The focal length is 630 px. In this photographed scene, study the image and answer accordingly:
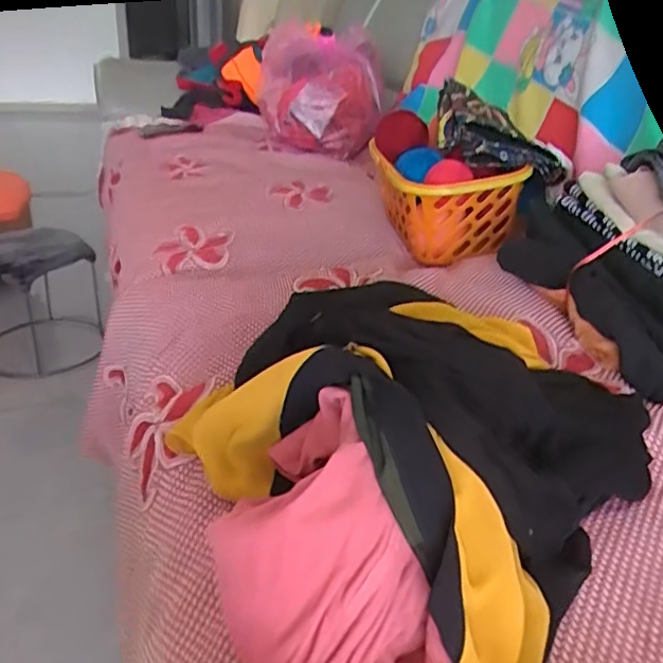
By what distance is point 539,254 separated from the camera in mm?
830

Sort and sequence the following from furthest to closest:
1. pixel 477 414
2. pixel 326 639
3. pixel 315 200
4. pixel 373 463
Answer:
pixel 315 200, pixel 477 414, pixel 373 463, pixel 326 639

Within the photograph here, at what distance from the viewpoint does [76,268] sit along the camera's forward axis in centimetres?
147.6

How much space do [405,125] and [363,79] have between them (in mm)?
537

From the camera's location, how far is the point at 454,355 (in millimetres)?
447

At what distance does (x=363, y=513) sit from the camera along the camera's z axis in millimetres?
351

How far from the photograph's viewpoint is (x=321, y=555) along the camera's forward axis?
34.1 centimetres

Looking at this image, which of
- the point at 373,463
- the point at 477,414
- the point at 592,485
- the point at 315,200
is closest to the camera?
the point at 373,463

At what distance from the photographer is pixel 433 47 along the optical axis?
180.2 centimetres

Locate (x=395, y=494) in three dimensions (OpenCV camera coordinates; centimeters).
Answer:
(3.6, 9.2, 35.8)

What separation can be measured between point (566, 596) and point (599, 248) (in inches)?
18.65

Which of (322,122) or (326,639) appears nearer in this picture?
(326,639)

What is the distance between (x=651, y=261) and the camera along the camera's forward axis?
0.696m

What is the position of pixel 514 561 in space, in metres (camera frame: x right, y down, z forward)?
(0.104, 0.131, 0.360)

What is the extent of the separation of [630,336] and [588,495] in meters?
0.271

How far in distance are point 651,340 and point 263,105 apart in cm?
125.2

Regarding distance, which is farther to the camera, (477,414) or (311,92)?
(311,92)

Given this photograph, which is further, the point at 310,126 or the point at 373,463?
the point at 310,126

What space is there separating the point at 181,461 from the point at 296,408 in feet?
0.490

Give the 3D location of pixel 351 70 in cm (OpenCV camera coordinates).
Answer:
(4.9, -65.6, 159.6)

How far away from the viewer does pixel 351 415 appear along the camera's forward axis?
0.410 metres

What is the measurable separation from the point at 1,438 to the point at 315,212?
775 mm

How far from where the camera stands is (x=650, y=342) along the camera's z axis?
65.4 centimetres
